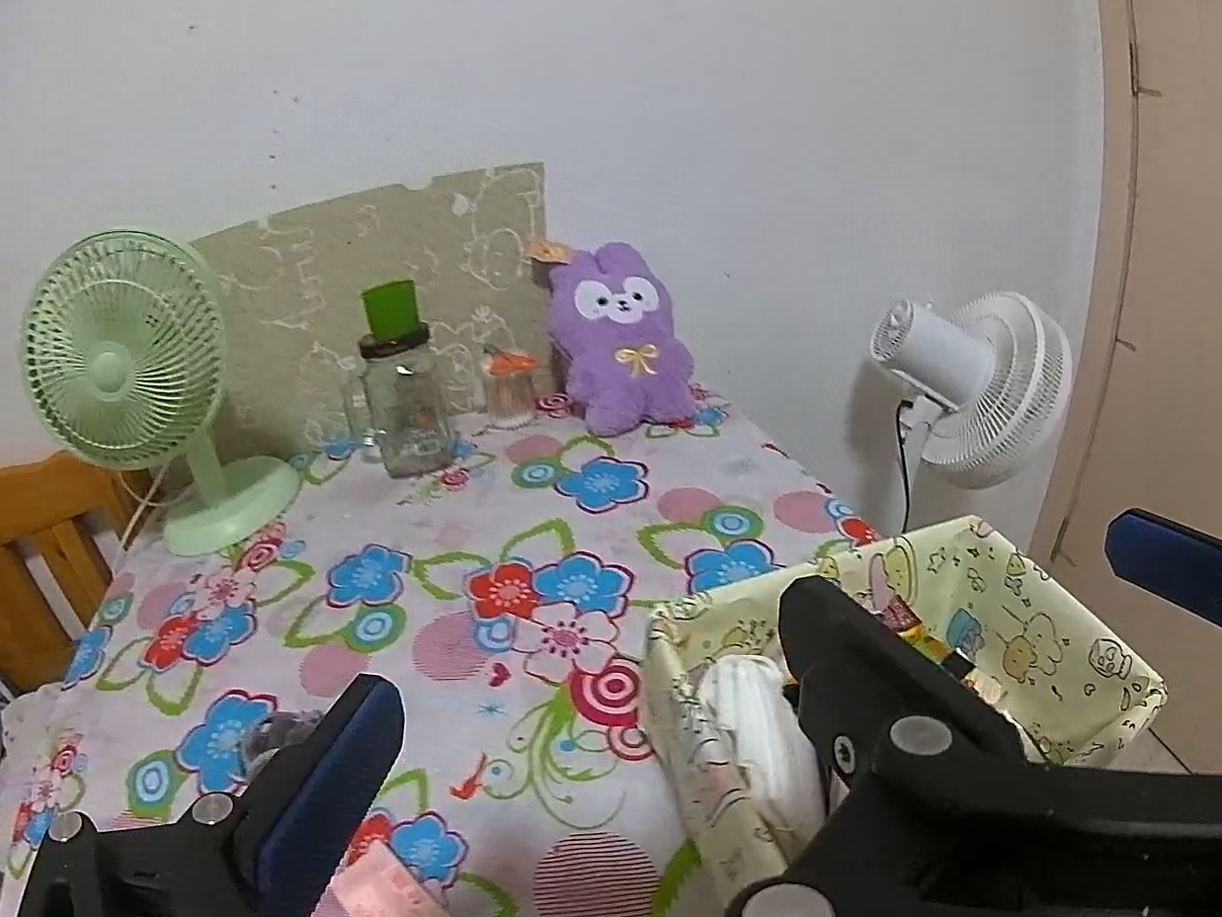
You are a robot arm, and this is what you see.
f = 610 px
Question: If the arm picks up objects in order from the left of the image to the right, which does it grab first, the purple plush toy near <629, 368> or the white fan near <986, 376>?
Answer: the purple plush toy

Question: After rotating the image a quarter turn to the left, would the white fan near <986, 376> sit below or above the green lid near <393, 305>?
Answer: above

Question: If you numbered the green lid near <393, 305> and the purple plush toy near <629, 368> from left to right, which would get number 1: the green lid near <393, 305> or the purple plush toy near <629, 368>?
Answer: the green lid

